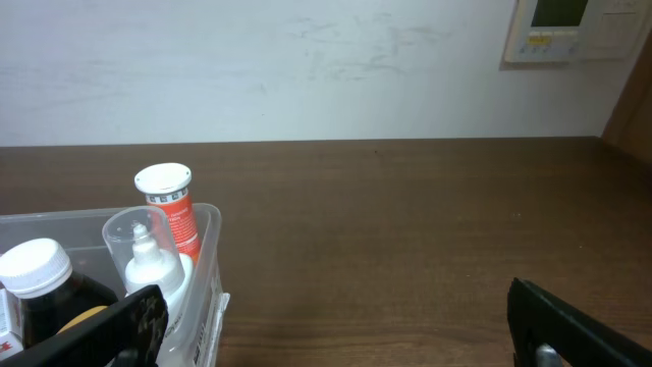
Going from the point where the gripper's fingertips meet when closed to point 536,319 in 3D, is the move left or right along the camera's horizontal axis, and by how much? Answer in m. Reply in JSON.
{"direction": "right", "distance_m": 0.049}

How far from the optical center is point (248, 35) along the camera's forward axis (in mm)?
531

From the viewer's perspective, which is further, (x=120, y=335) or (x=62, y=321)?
(x=62, y=321)

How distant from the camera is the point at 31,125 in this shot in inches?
23.18

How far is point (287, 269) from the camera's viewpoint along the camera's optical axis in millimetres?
339

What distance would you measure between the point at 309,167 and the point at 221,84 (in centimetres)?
21.3

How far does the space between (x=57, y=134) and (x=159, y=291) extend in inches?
27.02

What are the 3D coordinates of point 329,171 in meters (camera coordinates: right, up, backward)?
(0.010, 0.017, -0.520)

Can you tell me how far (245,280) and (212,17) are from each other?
16.35 inches

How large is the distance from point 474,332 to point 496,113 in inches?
18.38

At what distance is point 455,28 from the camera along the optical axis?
0.535 meters

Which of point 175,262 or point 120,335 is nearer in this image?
point 120,335

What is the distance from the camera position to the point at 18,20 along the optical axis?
0.505 meters

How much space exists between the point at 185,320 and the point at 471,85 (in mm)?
584

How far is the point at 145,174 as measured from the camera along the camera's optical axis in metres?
0.219

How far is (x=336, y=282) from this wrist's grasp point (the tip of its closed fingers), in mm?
238

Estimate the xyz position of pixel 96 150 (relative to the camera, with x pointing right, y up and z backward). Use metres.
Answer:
(-0.411, 0.058, -0.594)

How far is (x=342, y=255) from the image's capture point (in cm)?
35.7

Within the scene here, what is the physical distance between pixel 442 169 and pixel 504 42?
243 mm

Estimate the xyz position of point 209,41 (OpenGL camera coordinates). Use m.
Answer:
(-0.184, 0.229, -0.533)

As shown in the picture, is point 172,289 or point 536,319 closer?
point 536,319

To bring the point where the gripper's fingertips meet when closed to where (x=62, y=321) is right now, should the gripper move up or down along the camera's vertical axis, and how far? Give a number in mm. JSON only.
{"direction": "down", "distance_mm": 51}

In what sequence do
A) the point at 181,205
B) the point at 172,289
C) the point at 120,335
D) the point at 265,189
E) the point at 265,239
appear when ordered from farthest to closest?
1. the point at 265,189
2. the point at 265,239
3. the point at 181,205
4. the point at 172,289
5. the point at 120,335

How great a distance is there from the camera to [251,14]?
1.694ft

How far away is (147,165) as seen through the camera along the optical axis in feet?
1.779

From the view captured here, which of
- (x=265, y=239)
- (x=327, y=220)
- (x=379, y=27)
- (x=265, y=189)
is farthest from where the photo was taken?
(x=379, y=27)

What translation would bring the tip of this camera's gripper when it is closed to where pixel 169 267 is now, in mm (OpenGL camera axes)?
(-85, -12, -87)
